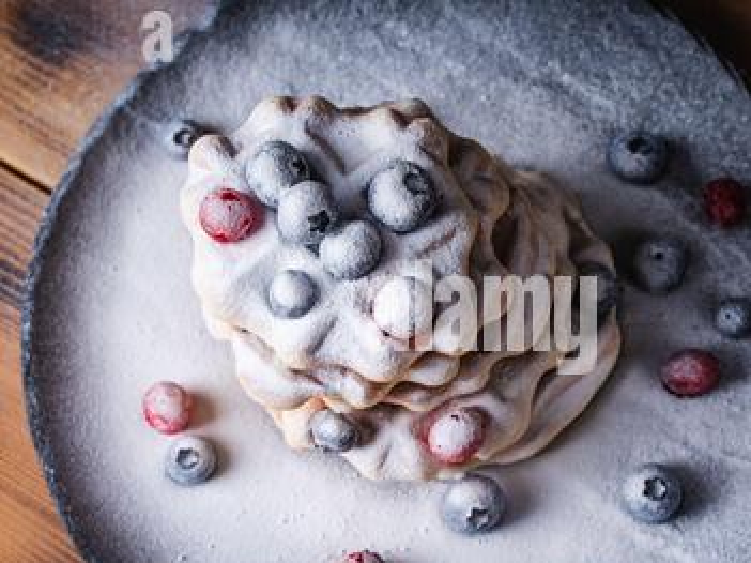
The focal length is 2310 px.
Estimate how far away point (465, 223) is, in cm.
49.9
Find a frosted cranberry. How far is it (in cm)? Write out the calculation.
Location: (230, 215)
Edges: (202, 212), (259, 219)
Span in the image = √((259 − 202)² + (219 − 212)²) = 57 px
Real span ≈ 1.3 cm
Distance from the camera = focal length × real span / span in the image = 2310 × 1.3 / 57 = 52.7 cm
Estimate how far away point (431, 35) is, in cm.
58.1
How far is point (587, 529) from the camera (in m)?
0.571
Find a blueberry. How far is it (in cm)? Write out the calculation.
Location: (403, 198)
Edges: (403, 161), (403, 232)
Span in the image = 232 − 161 = 71 px
Real span ≈ 1.5 cm
Distance from the camera = focal length × real span / span in the image = 2310 × 1.5 / 71 = 48.8 cm
